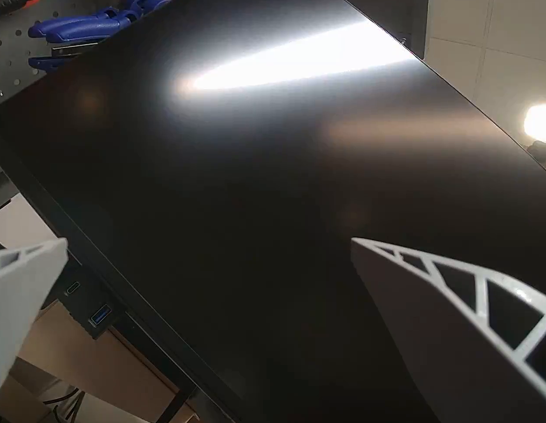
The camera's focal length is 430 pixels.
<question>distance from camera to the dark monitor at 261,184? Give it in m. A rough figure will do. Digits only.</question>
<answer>0.32</answer>
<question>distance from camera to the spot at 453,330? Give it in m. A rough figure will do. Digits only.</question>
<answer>0.08</answer>
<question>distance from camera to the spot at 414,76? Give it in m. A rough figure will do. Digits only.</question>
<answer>0.40</answer>
